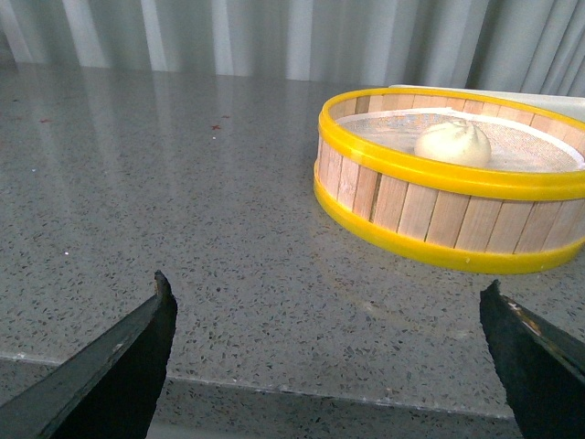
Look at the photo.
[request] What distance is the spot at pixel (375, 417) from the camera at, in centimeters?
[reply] Estimated at 15.5 centimeters.
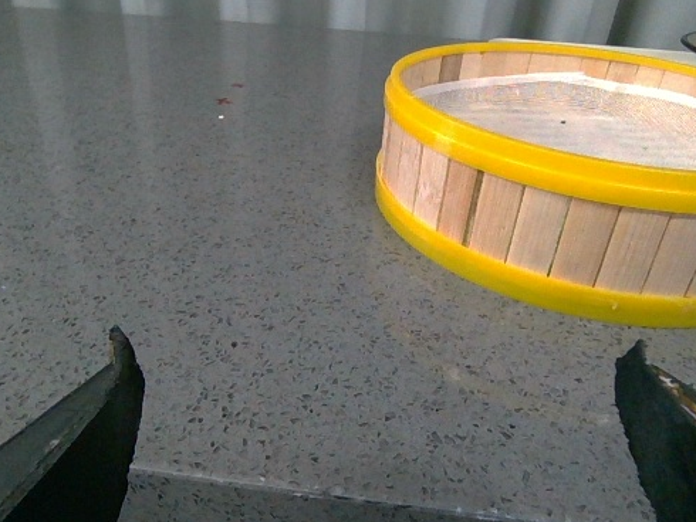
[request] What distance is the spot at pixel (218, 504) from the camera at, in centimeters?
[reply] Estimated at 16.5 centimeters.
